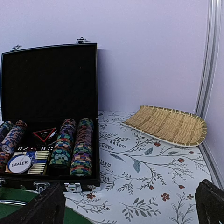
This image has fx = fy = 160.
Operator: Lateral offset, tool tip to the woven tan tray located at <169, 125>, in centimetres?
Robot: 11.6 cm to the right.
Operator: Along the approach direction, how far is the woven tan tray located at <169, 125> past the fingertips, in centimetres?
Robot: 31.5 cm.
